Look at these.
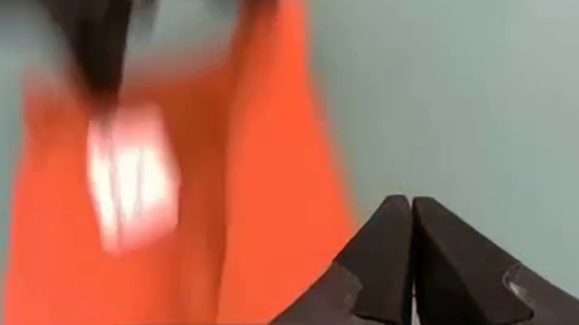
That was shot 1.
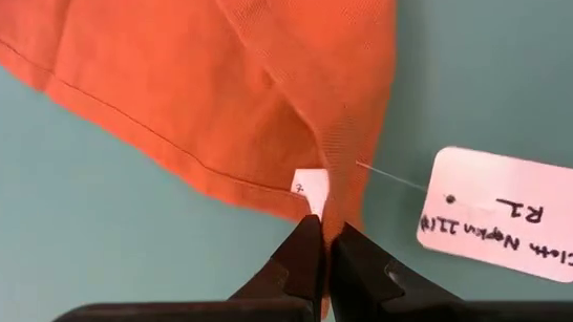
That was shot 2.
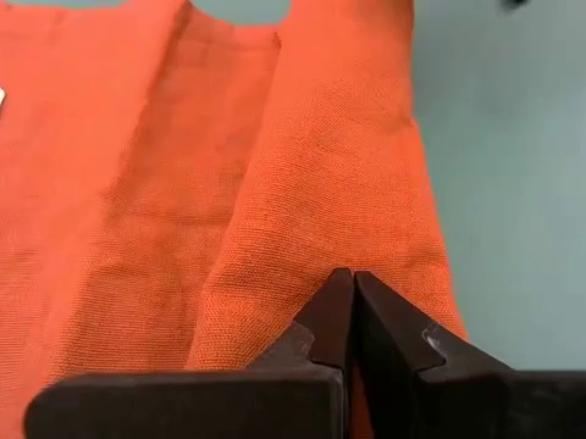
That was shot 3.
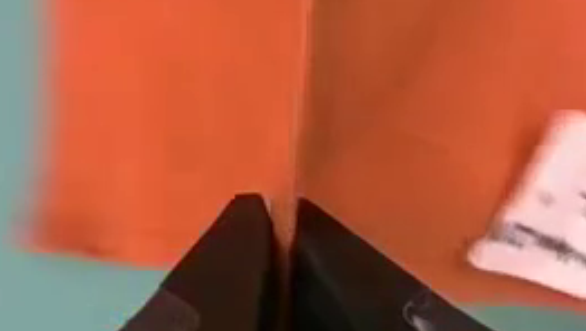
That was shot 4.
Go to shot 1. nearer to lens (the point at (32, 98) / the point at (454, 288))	the point at (454, 288)
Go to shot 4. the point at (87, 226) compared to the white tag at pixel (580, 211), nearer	the white tag at pixel (580, 211)
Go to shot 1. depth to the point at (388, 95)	271 mm
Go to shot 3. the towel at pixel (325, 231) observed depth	119 mm
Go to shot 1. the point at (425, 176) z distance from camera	245 mm
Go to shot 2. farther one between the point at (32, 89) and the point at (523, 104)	the point at (32, 89)
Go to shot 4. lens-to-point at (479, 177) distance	246 mm
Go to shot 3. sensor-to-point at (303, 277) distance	116 mm
